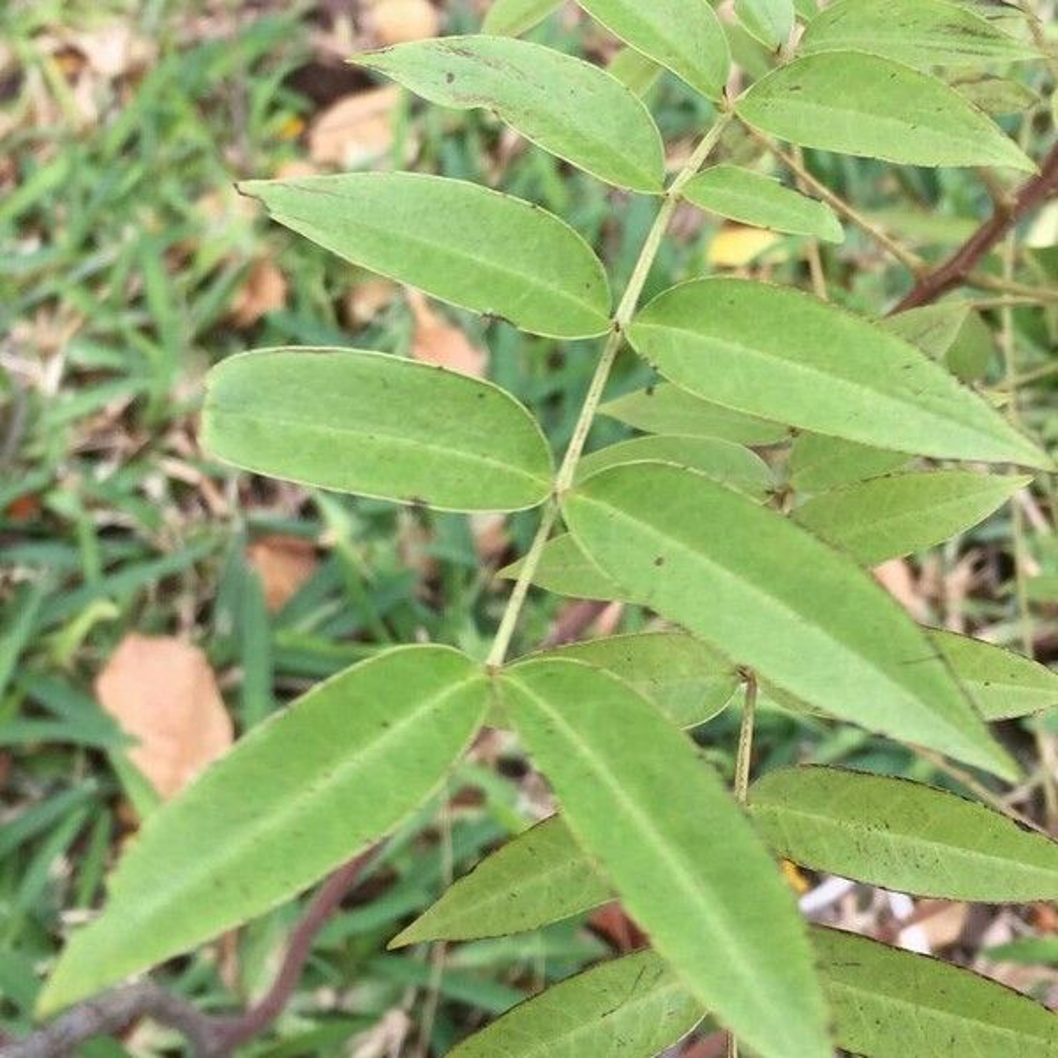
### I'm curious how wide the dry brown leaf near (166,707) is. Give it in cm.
2.6 cm.

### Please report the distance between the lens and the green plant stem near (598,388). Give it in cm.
25.4 cm.

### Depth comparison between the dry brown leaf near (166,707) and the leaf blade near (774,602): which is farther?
The dry brown leaf.

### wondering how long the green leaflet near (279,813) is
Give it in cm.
5.6 cm.

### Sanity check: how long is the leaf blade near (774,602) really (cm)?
5.6 cm.

